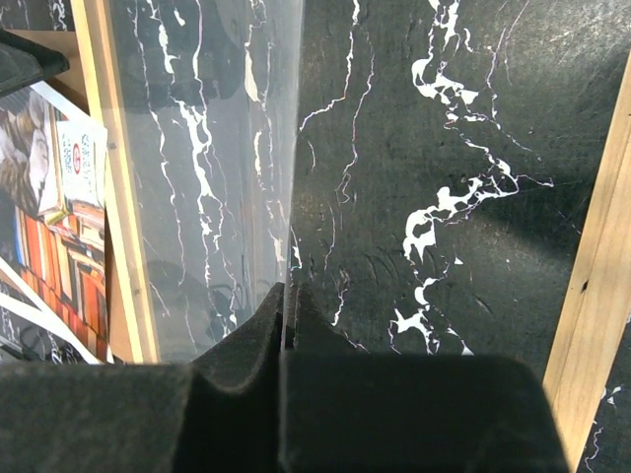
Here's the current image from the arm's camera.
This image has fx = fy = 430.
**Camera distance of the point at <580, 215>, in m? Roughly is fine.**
I'd say 0.17 m.

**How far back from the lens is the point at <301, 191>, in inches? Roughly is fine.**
I'd say 10 in.

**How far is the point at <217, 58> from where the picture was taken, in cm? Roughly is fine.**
It's roughly 25 cm from the lens.

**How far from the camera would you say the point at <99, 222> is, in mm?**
Somewhere near 369 mm.

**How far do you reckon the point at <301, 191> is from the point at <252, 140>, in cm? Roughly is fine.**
They're about 4 cm apart.

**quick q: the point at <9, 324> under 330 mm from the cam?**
nope

